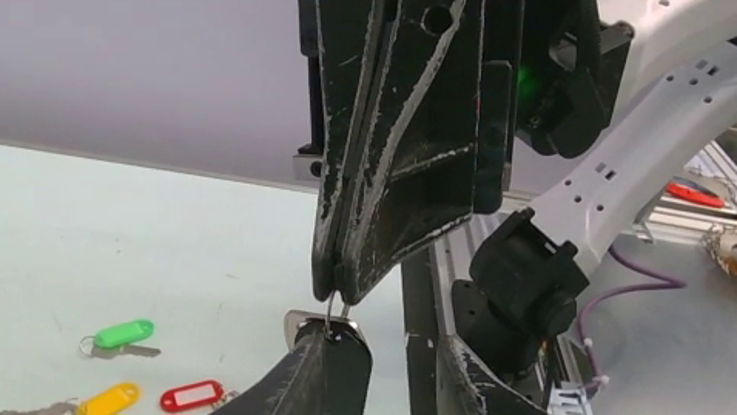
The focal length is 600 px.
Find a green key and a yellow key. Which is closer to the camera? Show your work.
Green key: pixel (127, 334), depth ≈ 50.5 cm
Yellow key: pixel (113, 400), depth ≈ 45.7 cm
Compare the depths: 45.7 < 50.5
Answer: yellow key
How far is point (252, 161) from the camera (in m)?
0.78
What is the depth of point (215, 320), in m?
0.54
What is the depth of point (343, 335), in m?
0.15
